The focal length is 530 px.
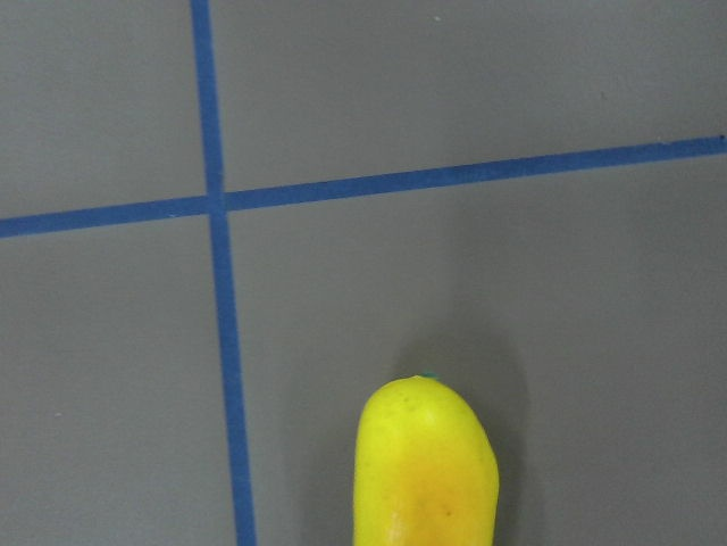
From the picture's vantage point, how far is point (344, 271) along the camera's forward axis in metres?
0.273

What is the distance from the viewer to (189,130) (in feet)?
0.902

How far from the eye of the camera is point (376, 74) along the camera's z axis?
0.276m

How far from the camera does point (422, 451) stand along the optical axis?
0.216m

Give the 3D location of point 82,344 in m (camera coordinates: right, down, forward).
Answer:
(-0.145, 0.035, 0.272)

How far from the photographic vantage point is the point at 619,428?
269 millimetres

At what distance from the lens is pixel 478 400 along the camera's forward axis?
10.64 inches

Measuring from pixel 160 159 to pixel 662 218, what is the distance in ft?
0.861

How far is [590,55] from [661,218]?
0.093 meters

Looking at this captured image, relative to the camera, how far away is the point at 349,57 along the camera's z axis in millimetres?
276

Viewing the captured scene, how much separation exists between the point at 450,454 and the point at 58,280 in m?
0.214

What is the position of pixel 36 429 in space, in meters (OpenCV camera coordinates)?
(-0.168, 0.079, 0.270)

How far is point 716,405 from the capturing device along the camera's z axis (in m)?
0.269

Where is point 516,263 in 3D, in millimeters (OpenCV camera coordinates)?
(79, -6, 273)

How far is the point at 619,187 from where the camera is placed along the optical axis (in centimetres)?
27.4

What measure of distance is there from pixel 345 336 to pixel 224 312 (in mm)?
64

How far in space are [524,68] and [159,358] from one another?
24.2cm

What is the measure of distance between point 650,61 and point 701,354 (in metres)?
0.155
